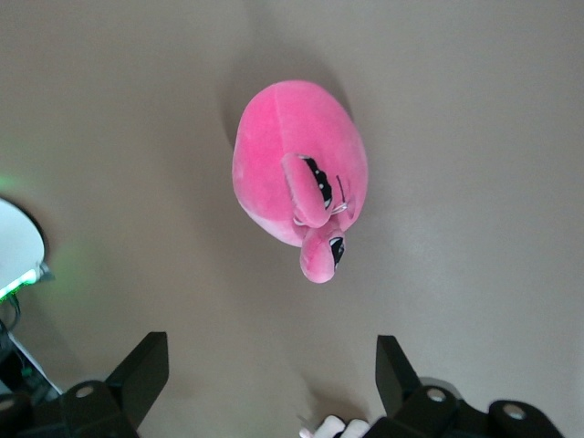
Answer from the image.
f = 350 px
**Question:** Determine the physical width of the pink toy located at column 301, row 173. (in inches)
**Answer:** Around 6.4 in

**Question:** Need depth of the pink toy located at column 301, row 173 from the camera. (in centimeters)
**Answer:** Around 28.3 cm

